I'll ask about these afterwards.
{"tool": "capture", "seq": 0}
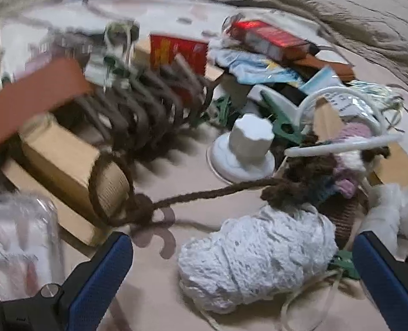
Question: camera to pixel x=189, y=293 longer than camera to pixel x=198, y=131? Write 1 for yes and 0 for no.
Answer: 0

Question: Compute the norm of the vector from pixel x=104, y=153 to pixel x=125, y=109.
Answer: 4 centimeters.

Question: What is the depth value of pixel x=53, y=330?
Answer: 5 centimeters.

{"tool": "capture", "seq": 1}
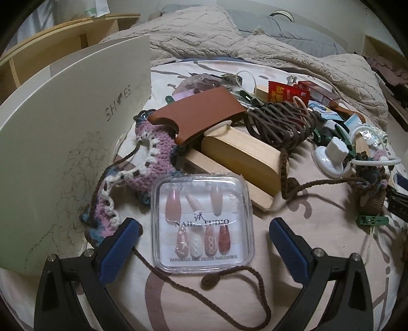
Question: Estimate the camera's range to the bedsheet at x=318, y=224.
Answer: 11 centimeters.

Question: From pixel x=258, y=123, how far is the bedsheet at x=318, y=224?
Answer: 11 centimeters.

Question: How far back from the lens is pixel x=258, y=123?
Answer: 14 centimeters.

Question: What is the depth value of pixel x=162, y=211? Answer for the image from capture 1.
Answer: 11 centimeters.

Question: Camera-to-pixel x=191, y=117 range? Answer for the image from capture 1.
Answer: 14 centimeters.

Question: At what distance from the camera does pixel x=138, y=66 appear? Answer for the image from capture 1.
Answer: 16 centimeters.

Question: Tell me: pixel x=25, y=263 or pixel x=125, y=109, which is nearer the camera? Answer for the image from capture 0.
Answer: Pixel x=25, y=263.

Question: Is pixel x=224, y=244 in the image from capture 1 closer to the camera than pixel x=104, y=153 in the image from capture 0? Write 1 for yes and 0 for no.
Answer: 1

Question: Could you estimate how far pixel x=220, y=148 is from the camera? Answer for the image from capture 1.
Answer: 14 centimeters.

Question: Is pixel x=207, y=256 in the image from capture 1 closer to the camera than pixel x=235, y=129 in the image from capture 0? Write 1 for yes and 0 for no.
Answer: 1

